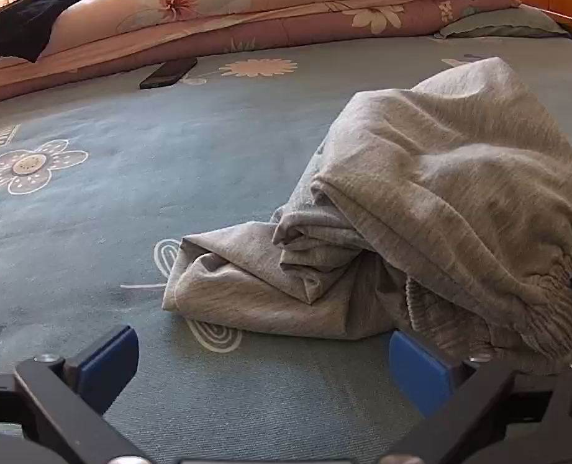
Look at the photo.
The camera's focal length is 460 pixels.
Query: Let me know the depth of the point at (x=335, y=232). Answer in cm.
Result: Around 27.5 cm.
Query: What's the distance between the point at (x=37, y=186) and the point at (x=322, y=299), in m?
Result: Best guess: 0.396 m.
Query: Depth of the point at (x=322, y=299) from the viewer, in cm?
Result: I'd estimate 28.8 cm.
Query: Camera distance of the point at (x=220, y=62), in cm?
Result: Approximately 89.8 cm.
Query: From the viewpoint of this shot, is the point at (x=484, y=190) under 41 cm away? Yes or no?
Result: Yes
